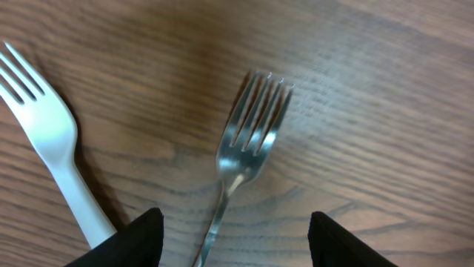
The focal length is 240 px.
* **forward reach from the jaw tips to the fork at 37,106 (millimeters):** 42
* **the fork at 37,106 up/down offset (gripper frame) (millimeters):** up 33
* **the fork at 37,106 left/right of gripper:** left
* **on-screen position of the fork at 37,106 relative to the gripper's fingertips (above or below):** above
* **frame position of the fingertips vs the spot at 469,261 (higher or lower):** higher
